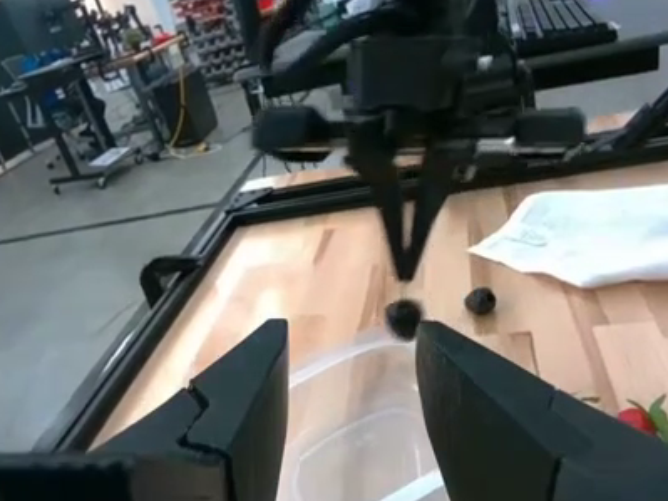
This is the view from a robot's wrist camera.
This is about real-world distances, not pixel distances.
distance between pixel 342,468 and pixel 146,205:
320.5 cm.
true distance pixel 20,377 to pixel 411,351:
199.4 cm.
pixel 411,351 range from camera:
45.5 cm.
distance from camera to pixel 380,325:
49.4 cm.
farther from viewpoint pixel 106,108 vs pixel 20,377:
Pixel 106,108.
